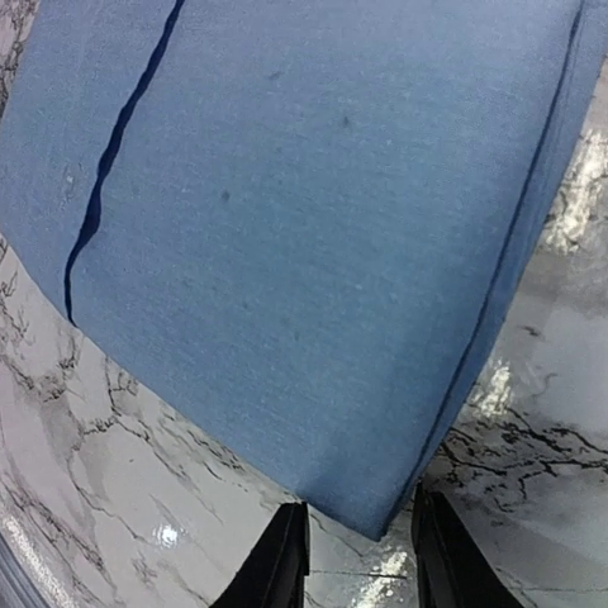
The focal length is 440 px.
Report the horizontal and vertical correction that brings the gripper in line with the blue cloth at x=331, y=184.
Left by 0.6 centimeters, up by 7.0 centimeters.
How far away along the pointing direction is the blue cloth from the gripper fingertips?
Around 3.1 centimeters.
